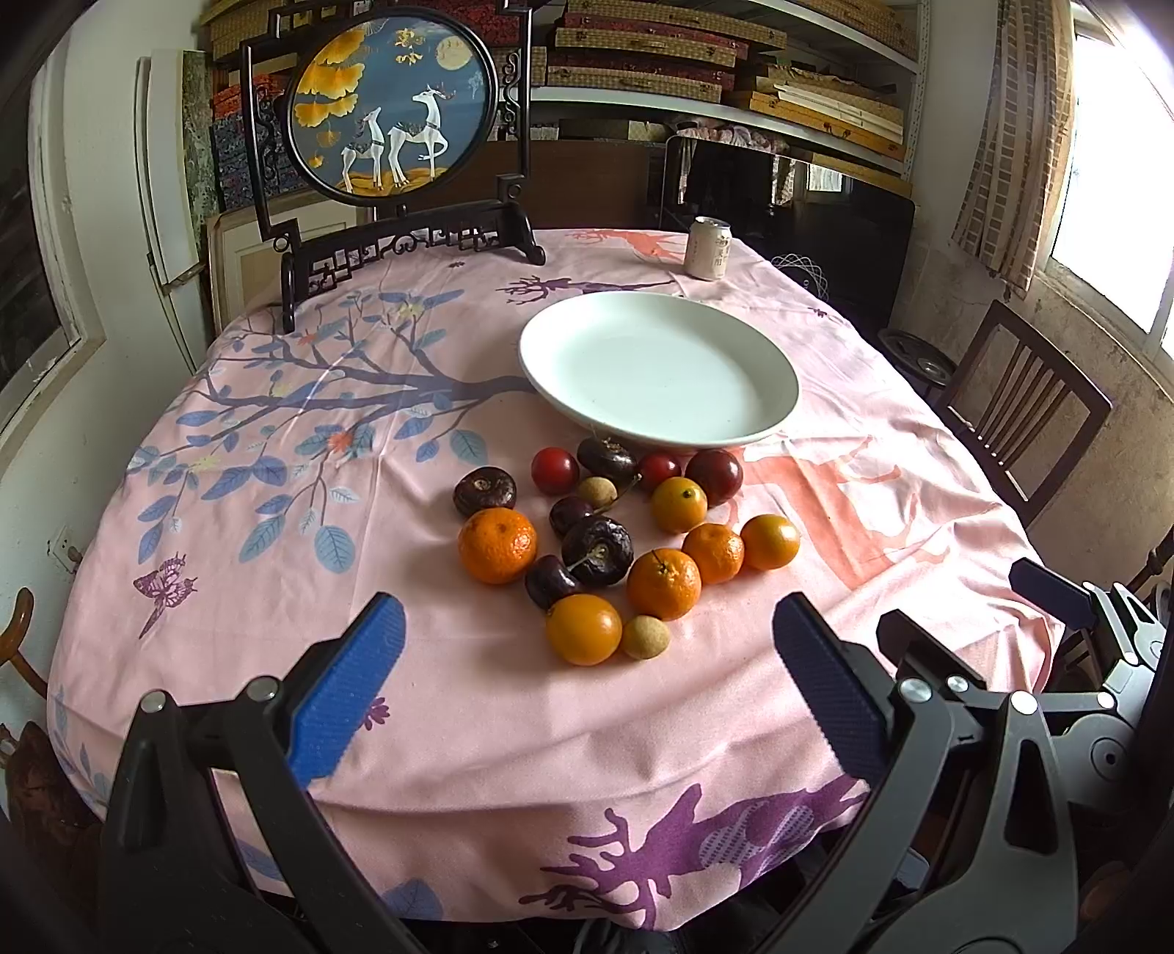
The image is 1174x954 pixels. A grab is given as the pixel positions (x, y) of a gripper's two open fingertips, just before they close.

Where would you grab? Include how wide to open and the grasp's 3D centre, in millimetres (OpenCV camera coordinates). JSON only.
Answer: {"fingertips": [[605, 688], [606, 597]], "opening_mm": 53, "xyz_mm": [10, 93, 226]}

